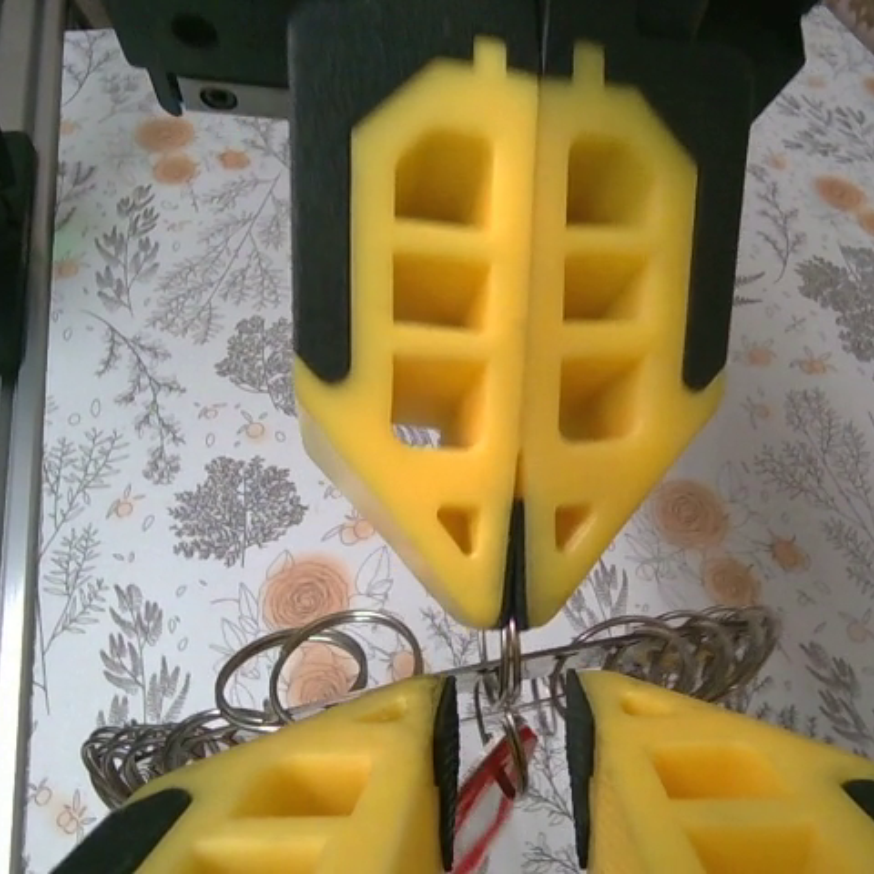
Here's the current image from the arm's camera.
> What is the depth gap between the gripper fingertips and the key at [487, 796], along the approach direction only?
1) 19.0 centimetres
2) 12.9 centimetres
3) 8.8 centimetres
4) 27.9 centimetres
2
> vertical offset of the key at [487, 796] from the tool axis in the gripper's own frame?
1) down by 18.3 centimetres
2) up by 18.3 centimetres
1
